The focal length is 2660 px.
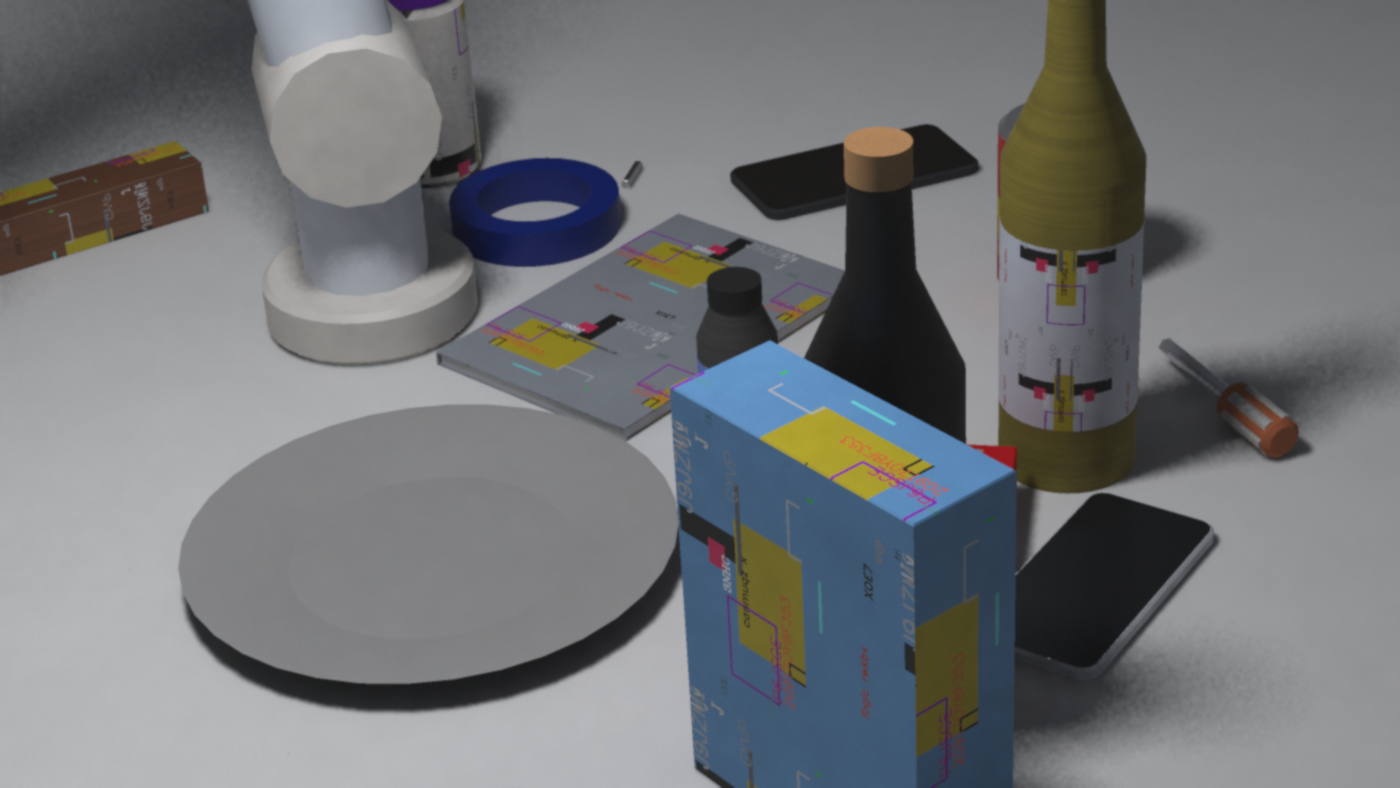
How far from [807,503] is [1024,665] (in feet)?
0.86

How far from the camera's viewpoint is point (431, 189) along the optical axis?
1.82 meters

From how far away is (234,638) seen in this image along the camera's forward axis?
4.430ft

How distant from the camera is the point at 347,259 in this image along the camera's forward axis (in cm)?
161.0

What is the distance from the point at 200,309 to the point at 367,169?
193 mm

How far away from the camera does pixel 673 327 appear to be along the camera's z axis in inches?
63.83

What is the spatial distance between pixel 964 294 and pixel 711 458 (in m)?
0.53

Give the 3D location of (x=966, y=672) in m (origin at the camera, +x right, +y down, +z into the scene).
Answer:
(0.112, 0.117, 1.118)

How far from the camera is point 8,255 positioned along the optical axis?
1.74 meters

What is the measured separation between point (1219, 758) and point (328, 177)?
0.63 metres

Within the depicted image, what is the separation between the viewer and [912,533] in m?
1.06

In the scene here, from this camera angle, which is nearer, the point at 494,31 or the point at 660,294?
the point at 660,294

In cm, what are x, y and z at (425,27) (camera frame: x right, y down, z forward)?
(-18.1, -24.2, 176.1)

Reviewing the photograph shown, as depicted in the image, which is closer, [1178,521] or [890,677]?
[890,677]

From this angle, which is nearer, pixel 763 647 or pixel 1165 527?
pixel 763 647

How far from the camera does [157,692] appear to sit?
4.407 feet

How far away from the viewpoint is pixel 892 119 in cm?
188.2
